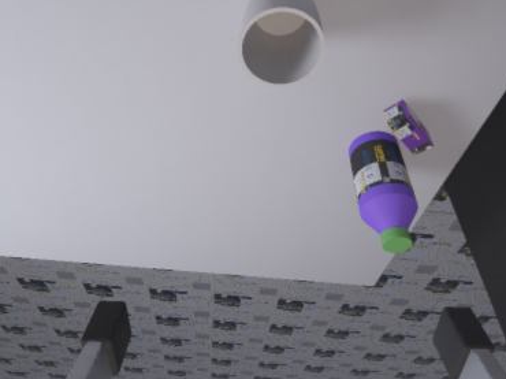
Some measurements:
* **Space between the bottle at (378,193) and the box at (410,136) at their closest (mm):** 11 millimeters
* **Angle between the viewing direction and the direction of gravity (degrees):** 49°
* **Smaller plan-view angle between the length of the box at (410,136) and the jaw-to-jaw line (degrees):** 46°
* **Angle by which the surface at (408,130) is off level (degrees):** 1°
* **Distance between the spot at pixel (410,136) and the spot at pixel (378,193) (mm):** 85 millimeters
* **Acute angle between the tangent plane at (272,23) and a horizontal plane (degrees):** 0°
